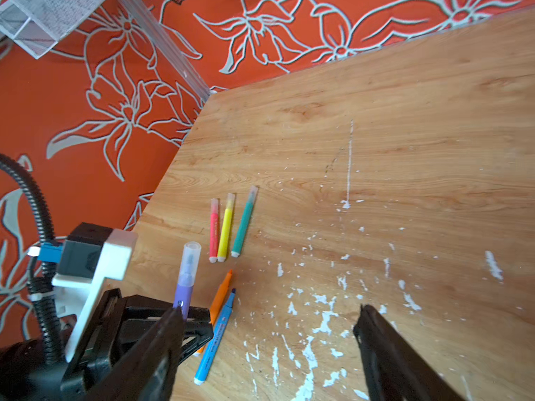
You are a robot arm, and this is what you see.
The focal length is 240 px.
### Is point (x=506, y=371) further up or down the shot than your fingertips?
Down.

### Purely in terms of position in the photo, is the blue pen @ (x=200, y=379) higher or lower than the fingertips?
Lower.

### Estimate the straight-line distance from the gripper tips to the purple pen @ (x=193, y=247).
5.7 in.

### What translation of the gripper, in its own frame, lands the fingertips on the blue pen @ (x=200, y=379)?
3.8 in to the left, 11.6 in down and 4.8 in forward.

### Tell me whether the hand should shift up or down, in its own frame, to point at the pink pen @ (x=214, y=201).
Down.

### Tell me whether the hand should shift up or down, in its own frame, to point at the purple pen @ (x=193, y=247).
Down.

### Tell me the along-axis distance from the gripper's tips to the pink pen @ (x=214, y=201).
15.3 in.

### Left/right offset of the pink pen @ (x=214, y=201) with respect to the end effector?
4.7 in to the left.

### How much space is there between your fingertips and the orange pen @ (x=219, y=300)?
12.9 in.

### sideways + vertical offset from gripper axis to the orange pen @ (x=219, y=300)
3.2 in to the left and 9.6 in down.

